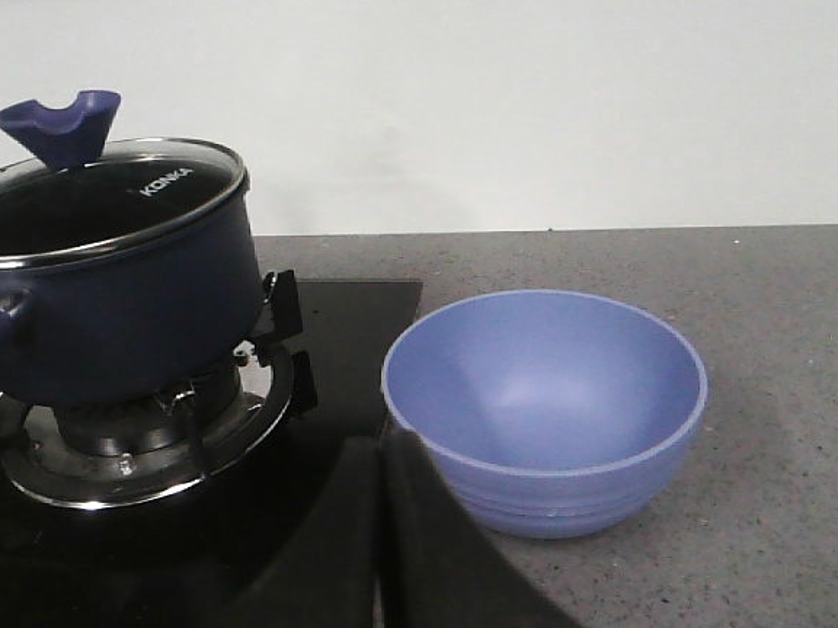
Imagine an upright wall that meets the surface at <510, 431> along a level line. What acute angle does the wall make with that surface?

around 75°

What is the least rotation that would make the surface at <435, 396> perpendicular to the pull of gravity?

around 58°

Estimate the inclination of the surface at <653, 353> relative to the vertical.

around 12°

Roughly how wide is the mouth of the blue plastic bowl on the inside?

around 14.4 centimeters

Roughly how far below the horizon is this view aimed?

around 31°

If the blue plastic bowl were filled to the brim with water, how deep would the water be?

around 6.6 centimeters

